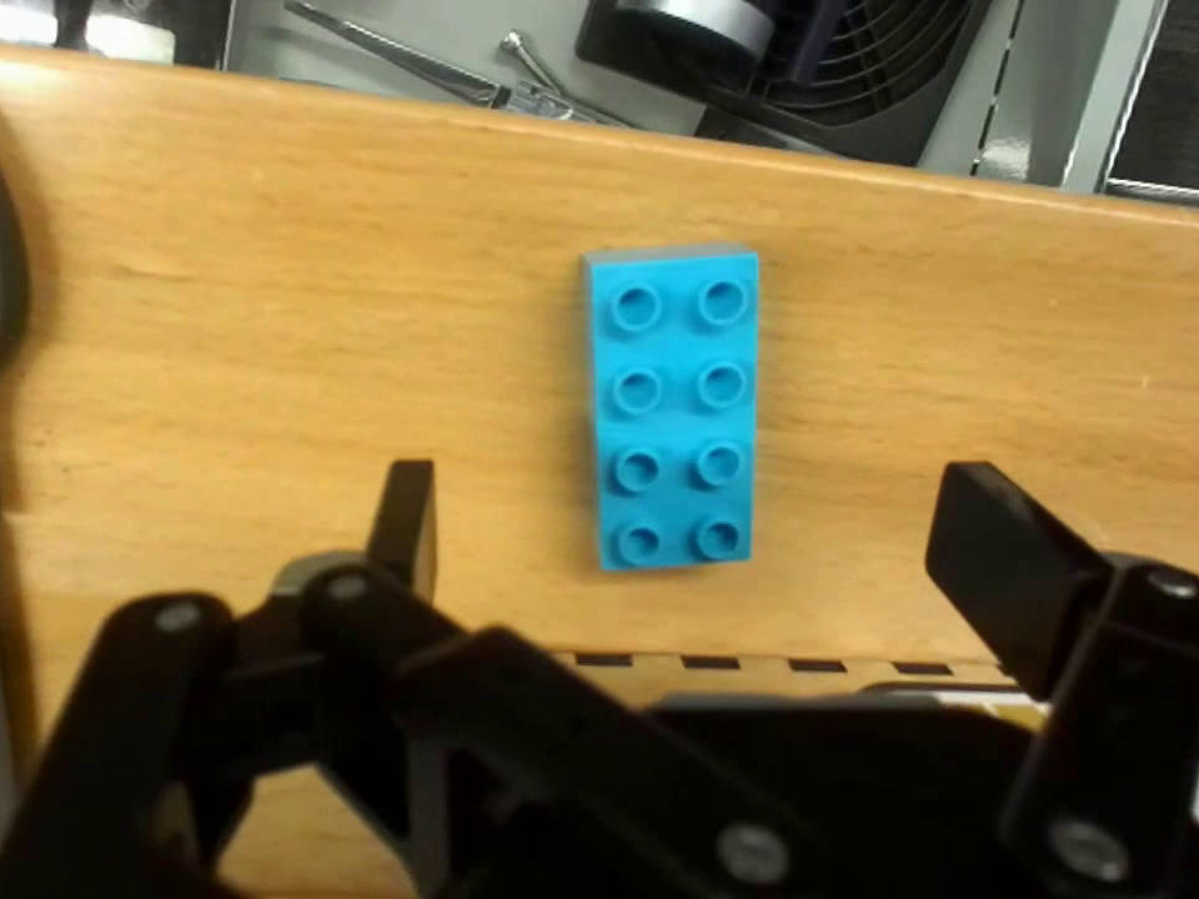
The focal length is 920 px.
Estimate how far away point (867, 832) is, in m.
0.080
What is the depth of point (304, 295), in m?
0.215
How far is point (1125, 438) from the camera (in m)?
0.227
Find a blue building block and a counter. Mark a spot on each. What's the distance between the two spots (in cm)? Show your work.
Blue building block: at (676, 406), depth ≈ 20.8 cm
Counter: at (281, 314), depth ≈ 21.7 cm
Gap across the image ≈ 9.4 cm
Depth gap = 21.7 − 20.8 = 0.9 cm
Total distance = √(gap across the image² + depth gap²) = √(9.4² + 0.9²) = 9.4 cm
